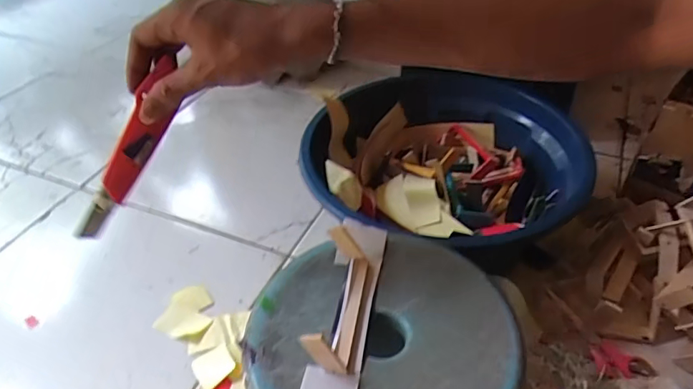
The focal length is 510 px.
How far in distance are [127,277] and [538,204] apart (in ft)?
1.81

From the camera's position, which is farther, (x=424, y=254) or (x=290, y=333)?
(x=424, y=254)

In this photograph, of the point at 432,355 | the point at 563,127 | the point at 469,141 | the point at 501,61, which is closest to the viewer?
the point at 501,61

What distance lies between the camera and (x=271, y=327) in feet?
1.40

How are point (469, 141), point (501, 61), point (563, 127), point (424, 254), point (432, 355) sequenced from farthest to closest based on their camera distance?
1. point (469, 141)
2. point (563, 127)
3. point (424, 254)
4. point (432, 355)
5. point (501, 61)

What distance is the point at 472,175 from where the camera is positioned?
732 millimetres

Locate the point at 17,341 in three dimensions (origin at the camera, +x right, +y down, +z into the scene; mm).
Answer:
(-400, 179, 621)

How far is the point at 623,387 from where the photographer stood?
19.01 inches

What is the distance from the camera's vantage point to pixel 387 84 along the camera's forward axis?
0.69 meters

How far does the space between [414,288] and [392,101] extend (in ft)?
1.21

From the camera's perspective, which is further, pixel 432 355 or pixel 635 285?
pixel 635 285

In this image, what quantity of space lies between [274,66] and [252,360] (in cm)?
22.8

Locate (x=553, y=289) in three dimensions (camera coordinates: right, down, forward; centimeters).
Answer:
(24.6, 11.3, 60.6)

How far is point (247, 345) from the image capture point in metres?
0.42

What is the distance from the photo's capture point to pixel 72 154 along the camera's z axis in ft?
2.80

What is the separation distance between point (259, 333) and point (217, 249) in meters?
0.30

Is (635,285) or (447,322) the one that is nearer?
(447,322)

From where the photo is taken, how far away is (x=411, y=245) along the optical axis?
0.49m

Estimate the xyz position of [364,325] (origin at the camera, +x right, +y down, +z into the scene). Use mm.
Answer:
(15, 112, 434)

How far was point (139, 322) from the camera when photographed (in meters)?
0.63

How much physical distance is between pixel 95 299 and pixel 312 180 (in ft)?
1.07

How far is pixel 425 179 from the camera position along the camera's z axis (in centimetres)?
69.0

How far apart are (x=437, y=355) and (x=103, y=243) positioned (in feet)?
1.70
